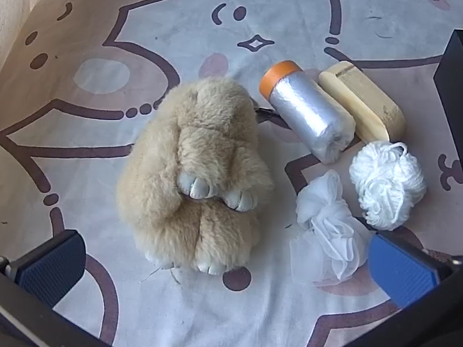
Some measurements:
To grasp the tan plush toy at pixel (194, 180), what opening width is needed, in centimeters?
10.4 centimeters.
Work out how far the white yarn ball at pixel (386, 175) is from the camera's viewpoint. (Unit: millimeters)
313 millimeters.
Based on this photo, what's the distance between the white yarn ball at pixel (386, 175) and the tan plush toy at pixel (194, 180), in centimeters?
14.7 centimeters.
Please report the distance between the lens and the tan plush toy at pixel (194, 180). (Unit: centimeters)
28.6 centimeters.
